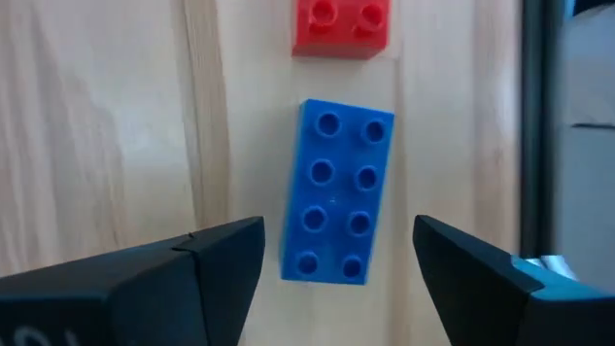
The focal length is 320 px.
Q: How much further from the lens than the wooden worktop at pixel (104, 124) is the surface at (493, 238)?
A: 3.2 centimetres
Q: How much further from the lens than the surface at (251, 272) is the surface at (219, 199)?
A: 3.2 centimetres
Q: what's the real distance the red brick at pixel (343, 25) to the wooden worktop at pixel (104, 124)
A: 8.9 centimetres
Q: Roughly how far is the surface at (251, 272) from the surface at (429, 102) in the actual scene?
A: 9.8 centimetres
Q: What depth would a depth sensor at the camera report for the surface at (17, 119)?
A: 10.7 centimetres
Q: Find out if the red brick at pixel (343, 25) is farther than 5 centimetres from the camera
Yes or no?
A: yes
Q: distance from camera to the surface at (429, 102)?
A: 13.1 centimetres
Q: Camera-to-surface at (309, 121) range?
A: 10.3 centimetres
